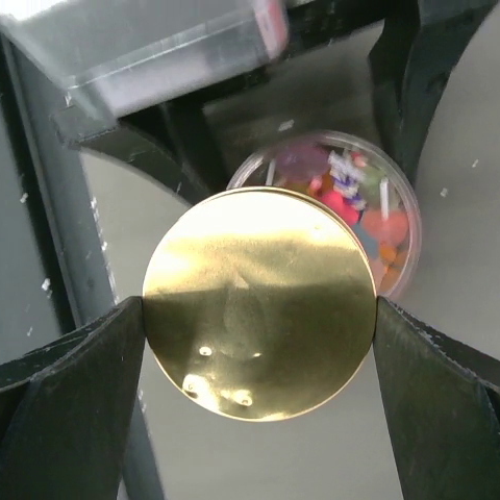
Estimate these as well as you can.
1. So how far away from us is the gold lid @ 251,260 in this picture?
5.5 in
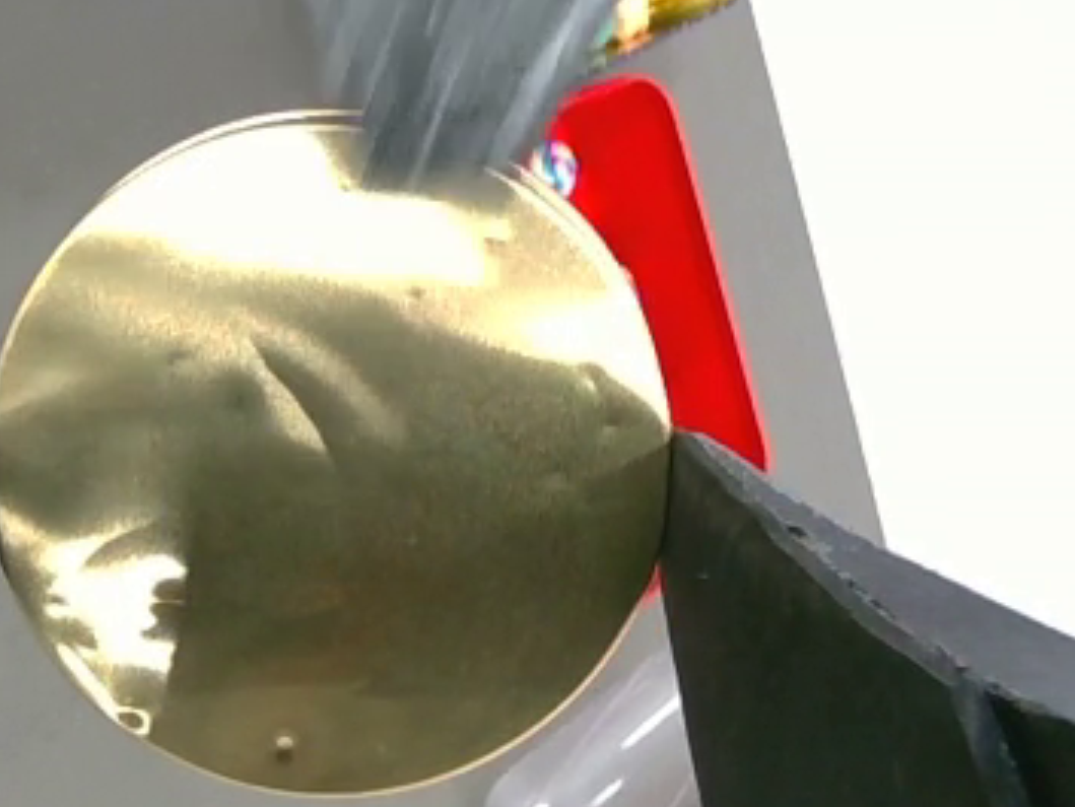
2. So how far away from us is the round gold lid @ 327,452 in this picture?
5.5 in
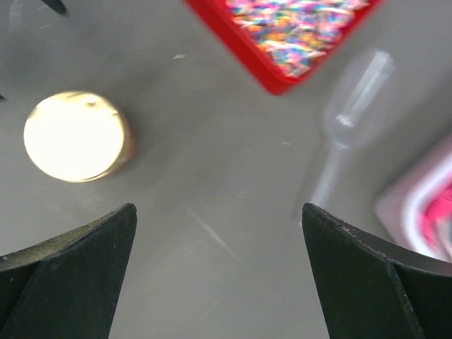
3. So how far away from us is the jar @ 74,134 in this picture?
9.7 in
